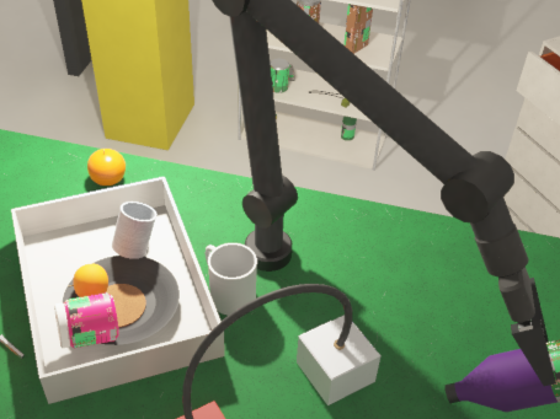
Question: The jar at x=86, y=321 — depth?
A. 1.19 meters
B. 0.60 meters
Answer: A

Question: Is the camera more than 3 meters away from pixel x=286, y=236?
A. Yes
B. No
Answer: B

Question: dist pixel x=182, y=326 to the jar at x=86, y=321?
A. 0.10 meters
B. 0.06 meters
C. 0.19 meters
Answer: C

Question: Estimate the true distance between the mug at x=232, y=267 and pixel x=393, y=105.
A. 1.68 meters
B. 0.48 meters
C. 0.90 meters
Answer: B

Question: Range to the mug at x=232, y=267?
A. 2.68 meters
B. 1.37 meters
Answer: B

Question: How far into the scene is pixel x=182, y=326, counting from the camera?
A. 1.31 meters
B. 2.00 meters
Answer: A

